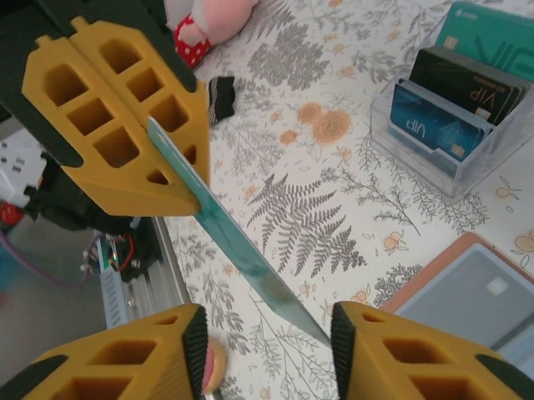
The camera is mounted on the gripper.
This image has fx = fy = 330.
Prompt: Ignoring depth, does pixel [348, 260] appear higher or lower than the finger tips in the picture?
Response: Pixel [348, 260] is higher in the picture.

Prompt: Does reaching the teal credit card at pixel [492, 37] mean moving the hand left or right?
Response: Right, judging by the image.

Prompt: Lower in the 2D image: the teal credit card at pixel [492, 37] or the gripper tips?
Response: The gripper tips are lower in the 2D image.

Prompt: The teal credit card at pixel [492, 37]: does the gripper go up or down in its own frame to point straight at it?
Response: Move up.

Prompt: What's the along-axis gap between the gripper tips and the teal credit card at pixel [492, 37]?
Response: Looks like 20.7cm.

